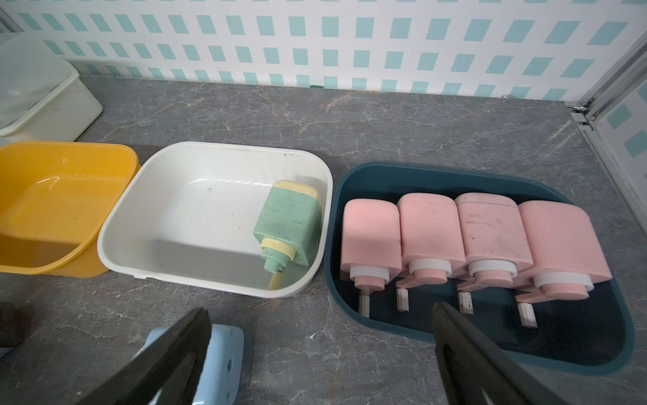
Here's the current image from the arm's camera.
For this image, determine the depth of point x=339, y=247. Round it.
approximately 25 centimetres
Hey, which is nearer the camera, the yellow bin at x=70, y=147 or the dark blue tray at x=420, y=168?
the dark blue tray
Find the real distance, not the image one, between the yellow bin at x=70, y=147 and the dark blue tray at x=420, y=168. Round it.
approximately 49 centimetres
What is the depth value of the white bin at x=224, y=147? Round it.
approximately 30 centimetres
